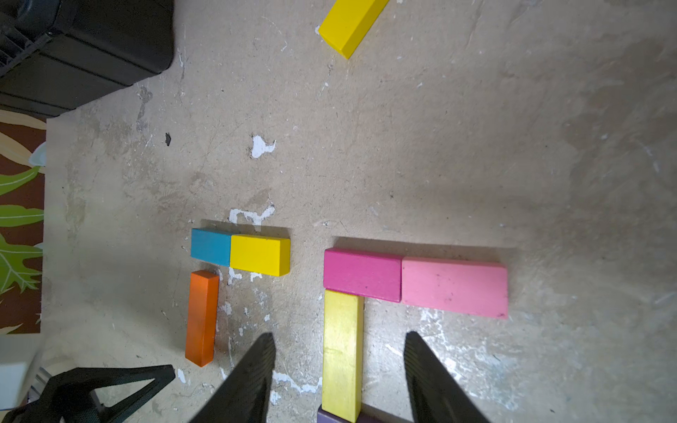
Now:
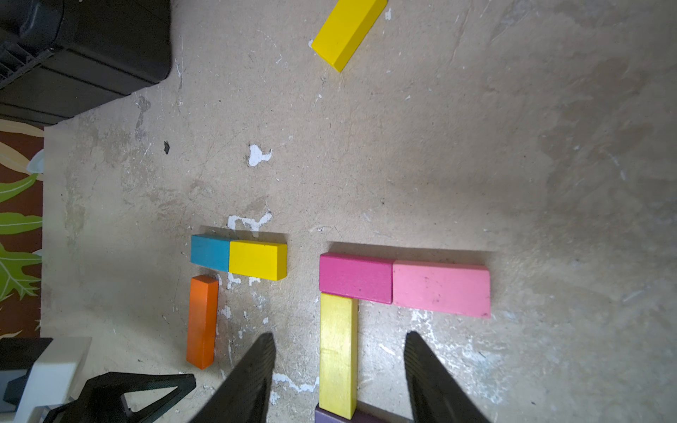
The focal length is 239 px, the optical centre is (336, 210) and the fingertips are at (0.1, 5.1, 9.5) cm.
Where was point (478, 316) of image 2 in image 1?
[493, 316]
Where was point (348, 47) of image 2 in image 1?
[356, 32]
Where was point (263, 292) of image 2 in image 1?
[265, 288]
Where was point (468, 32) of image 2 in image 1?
[486, 15]
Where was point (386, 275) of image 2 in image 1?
[395, 272]
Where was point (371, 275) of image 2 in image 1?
[378, 272]
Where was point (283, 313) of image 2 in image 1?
[285, 311]
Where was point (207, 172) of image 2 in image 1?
[209, 164]
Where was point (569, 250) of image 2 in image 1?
[595, 247]
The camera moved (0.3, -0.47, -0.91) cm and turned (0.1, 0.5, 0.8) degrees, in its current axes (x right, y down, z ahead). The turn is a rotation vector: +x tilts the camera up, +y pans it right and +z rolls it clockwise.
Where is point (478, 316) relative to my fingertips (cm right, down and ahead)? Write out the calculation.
In image 1: (493, 316)
Lens distortion: small
Corrected for the turn = (493, 316) rotated by (-0.1, -0.5, -0.8) degrees = (492, 314)
Shift in x = 492 - 478 = 14 px
Pixels from centre = 492 - 336 = 156 px
Depth = (focal length · move right - pixels from centre · move ahead) / shift = (239 · 0.3 - 156 · (-0.91)) / 14 = (71.7 - (-141.96)) / 14 = 213.66 / 14 = 15.3 cm
Right of the camera ≈ 9.1 cm
Down from the camera ≈ 6.3 cm
Offset = (right, down, depth) - fingertips = (9.1, 6.3, 15.3) - (0.1, 5.1, 9.5) = (9.0, 1.2, 5.8) cm
Between the fingers? no
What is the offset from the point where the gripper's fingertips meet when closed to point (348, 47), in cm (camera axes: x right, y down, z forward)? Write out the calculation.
In image 1: (356, 32)
Lens distortion: small
Corrected for the turn = (356, 32) rotated by (-0.1, -0.5, -0.8) degrees = (351, 33)
Shift in y = 33 - 47 = -14 px
Pixels from centre = 33 - 210 = -177 px
Depth = (focal length · move down - pixels from centre · move ahead) / shift = (239 · (-0.47) - (-177) · (-0.91)) / (-14) = (-112.33 - 161.07) / (-14) = -273.4 / (-14) = 19.5 cm
Right of the camera ≈ 1.0 cm
Down from the camera ≈ -12.4 cm
Offset = (right, down, depth) - fingertips = (1.0, -12.4, 19.5) - (0.1, 5.1, 9.5) = (0.9, -17.5, 10.0) cm
Between the fingers? no
